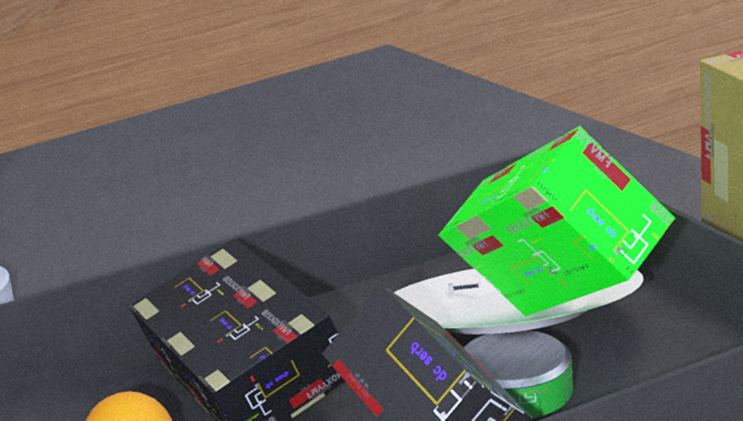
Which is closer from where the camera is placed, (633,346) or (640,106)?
(633,346)

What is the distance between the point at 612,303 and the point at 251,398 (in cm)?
33.5

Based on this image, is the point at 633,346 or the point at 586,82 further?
the point at 586,82

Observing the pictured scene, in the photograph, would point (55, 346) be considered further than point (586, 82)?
No

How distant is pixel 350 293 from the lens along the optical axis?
138.1cm

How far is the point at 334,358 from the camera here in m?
1.113

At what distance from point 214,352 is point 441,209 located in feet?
1.048

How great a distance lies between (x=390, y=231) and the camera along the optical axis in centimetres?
139.9

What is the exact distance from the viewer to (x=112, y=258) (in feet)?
4.930

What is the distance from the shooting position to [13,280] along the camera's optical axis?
4.846 feet

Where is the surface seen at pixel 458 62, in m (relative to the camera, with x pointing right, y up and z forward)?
(0.217, 0.367, 4.020)

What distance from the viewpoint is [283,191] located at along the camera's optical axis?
1616 millimetres

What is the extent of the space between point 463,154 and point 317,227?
340mm

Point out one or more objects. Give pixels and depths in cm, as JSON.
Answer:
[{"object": "box", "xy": [414, 367], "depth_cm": 106.7}]

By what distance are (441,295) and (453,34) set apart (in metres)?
2.970

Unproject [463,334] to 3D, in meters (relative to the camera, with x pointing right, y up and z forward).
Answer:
(0.074, -0.099, 1.293)

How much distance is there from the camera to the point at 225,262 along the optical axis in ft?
4.168

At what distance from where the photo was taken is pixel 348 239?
4.533 feet
